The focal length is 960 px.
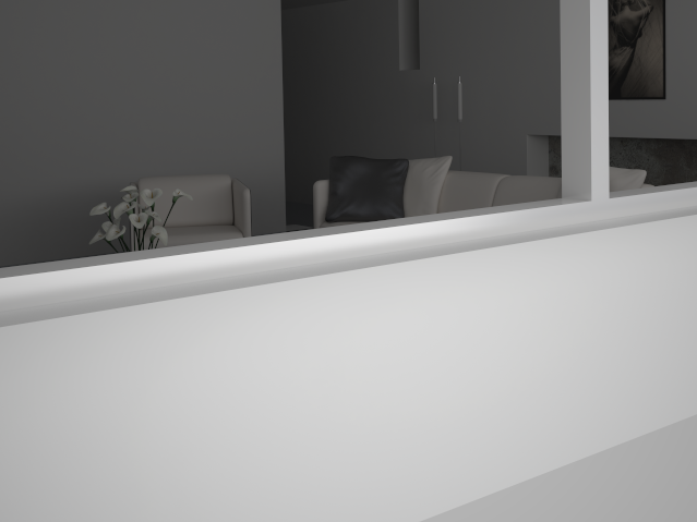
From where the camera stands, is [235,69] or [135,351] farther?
[235,69]

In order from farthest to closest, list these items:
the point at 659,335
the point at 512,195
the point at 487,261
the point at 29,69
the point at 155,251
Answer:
the point at 29,69 → the point at 512,195 → the point at 659,335 → the point at 487,261 → the point at 155,251

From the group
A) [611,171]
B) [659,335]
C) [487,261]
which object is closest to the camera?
[487,261]

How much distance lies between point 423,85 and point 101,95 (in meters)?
3.15

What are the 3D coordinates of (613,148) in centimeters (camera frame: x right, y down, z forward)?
(221, -93, 788)

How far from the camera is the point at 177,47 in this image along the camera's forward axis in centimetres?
803

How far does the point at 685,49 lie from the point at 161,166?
4302 millimetres

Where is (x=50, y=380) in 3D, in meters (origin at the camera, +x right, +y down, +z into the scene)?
(-0.65, 0.26, 2.18)

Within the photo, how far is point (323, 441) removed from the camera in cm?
266

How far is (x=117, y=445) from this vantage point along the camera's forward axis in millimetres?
2296

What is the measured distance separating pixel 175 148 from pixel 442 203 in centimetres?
274

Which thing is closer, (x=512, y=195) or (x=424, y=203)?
(x=512, y=195)

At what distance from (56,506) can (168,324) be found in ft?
1.50

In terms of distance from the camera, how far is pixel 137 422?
232 centimetres

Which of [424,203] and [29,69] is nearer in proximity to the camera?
[424,203]

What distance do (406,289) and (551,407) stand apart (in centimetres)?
78

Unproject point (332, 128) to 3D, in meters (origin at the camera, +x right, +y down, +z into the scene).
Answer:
(-0.18, -1.47, 10.54)

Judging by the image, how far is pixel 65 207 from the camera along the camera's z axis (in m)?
7.66

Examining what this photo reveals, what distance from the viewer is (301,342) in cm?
257

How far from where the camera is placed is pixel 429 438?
2892 mm

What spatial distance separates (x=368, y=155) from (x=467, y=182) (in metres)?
3.82

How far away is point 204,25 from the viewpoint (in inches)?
321

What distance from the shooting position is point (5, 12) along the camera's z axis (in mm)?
7164
